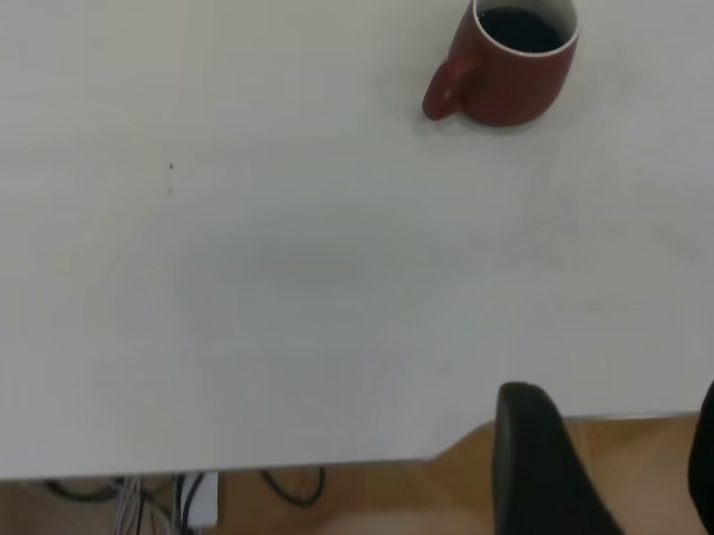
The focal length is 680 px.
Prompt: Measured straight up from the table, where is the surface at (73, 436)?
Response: about 0 mm

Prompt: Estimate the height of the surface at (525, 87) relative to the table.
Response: about 53 mm

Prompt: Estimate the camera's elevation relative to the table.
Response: about 470 mm

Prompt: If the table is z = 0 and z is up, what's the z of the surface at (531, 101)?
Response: about 34 mm

